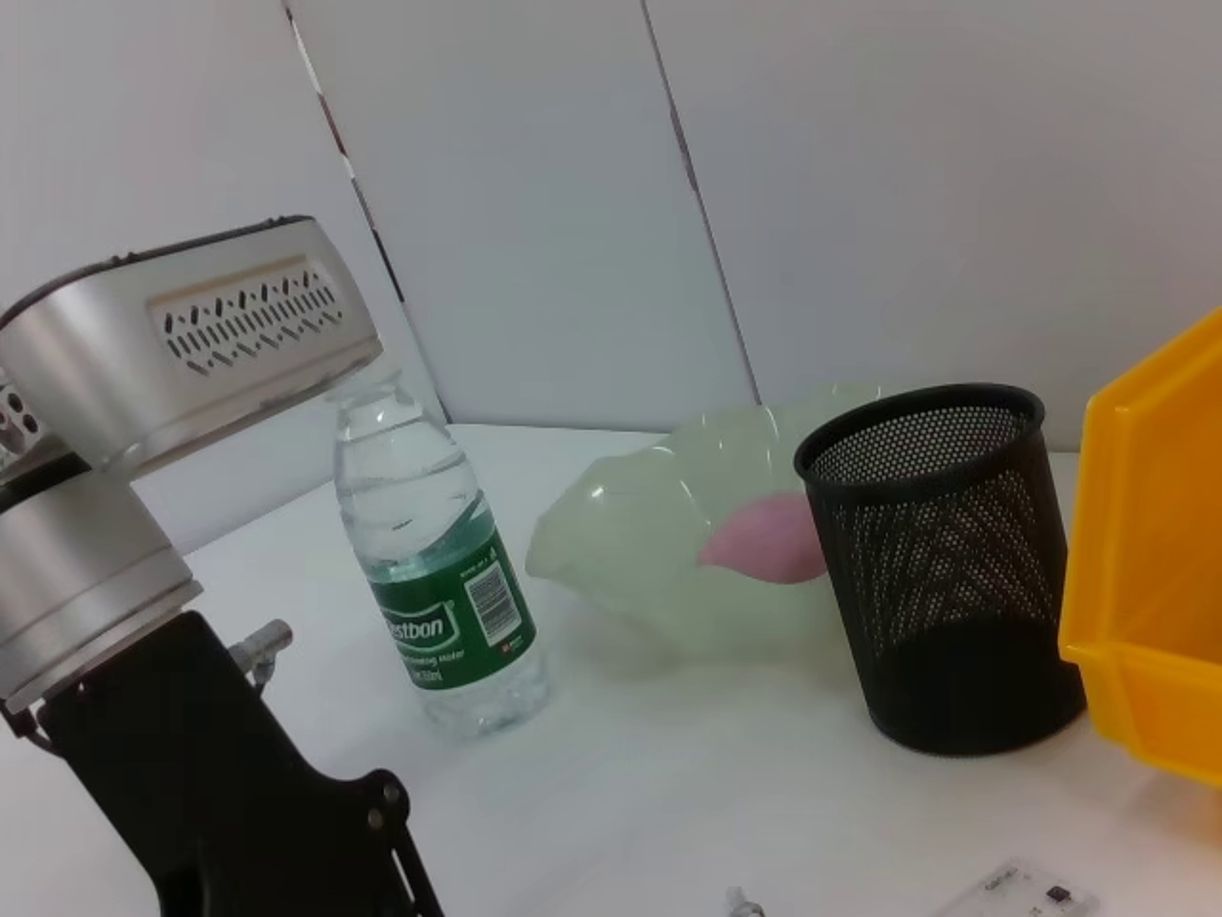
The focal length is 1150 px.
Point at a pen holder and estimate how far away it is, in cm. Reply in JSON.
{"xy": [946, 562], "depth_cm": 36.5}
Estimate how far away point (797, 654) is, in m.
0.485
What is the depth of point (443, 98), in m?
0.843
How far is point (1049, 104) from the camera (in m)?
0.511
